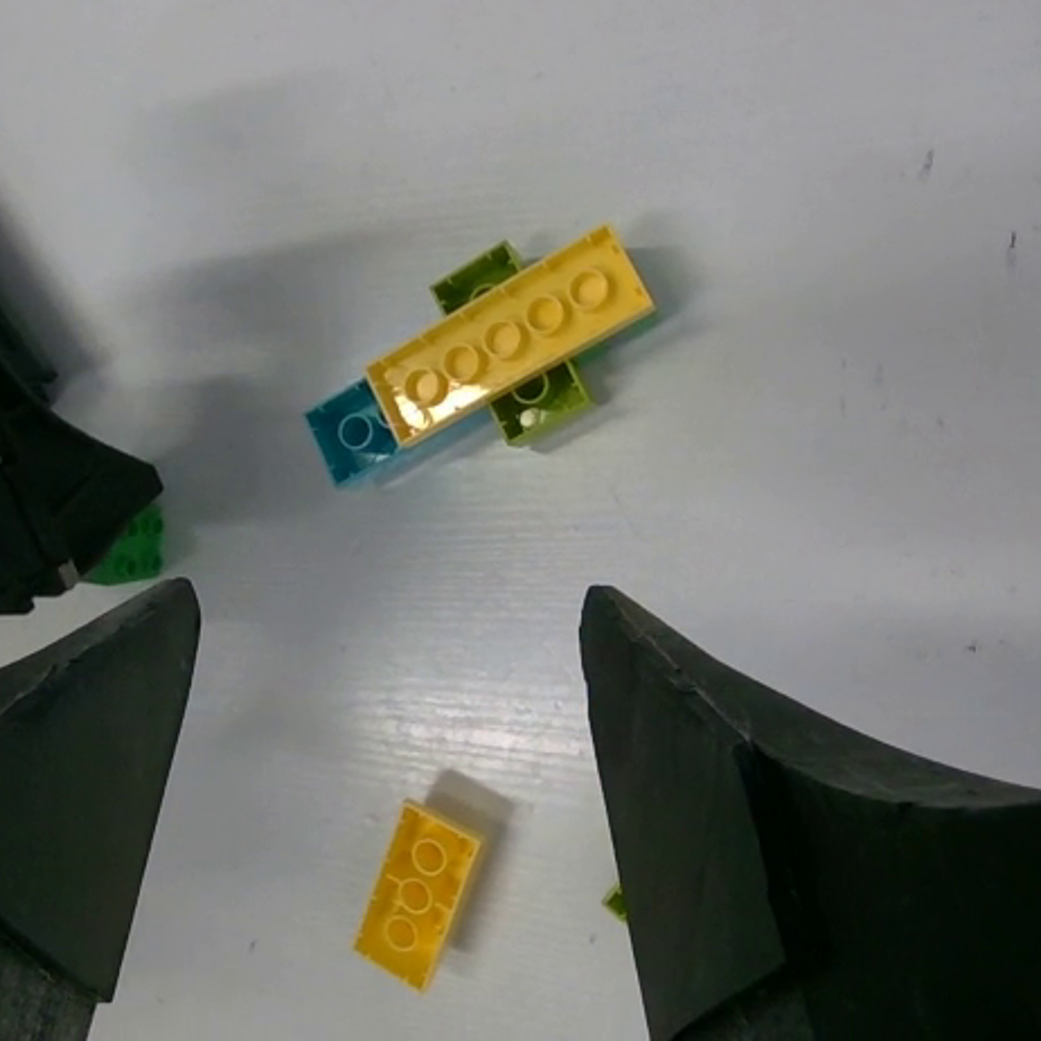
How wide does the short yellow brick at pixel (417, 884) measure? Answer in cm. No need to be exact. I'd estimate 3 centimetres.
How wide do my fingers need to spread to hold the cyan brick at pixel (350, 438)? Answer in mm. It's about 27 millimetres across.
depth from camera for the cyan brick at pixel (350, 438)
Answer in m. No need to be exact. That's 0.33 metres.
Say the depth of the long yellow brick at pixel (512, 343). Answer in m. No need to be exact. Depth: 0.30 metres.
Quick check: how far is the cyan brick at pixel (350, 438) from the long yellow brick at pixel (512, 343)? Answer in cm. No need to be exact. My estimate is 7 centimetres.
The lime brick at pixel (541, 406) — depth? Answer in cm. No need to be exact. About 31 centimetres.
